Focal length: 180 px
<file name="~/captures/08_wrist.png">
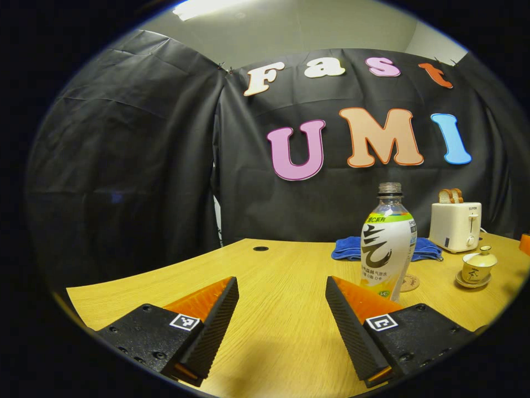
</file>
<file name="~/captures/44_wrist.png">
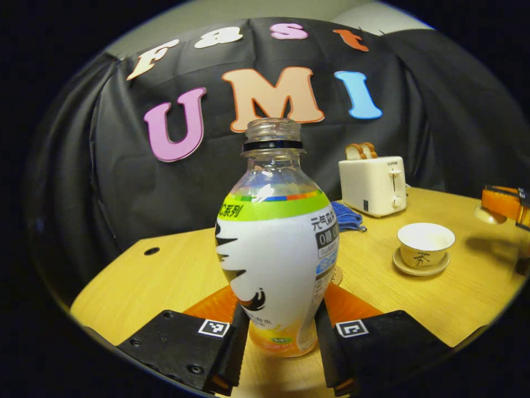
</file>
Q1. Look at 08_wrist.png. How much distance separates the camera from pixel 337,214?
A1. 0.728 meters

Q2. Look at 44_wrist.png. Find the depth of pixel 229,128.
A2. 0.603 meters

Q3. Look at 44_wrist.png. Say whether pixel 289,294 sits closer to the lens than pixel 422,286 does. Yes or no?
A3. yes

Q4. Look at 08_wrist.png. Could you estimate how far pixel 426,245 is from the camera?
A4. 0.352 meters

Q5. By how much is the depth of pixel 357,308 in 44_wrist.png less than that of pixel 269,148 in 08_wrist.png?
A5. 0.809 meters

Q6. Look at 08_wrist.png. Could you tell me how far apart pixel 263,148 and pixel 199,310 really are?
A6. 0.889 meters

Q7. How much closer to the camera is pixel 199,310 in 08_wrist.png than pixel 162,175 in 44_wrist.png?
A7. 0.561 meters

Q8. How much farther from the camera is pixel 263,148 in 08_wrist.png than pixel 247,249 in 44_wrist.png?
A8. 0.821 meters

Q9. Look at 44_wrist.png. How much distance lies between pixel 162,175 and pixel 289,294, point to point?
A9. 0.744 meters

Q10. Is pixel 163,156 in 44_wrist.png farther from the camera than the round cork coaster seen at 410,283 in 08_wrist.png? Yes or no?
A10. yes

